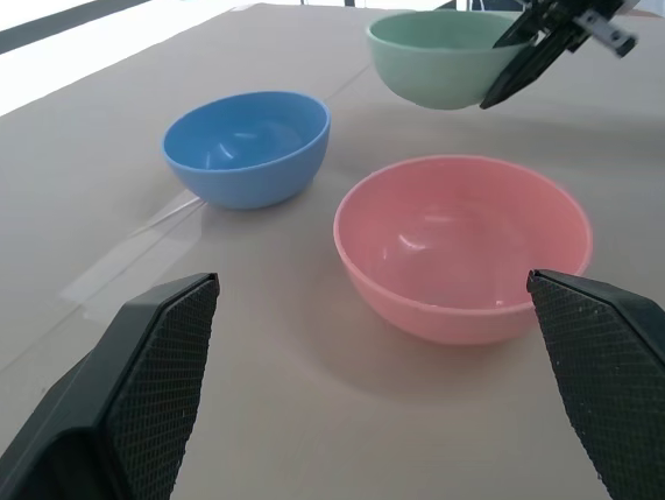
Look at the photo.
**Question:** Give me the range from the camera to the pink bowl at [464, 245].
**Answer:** 29.1 cm

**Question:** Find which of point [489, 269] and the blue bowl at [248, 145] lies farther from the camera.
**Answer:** the blue bowl at [248, 145]

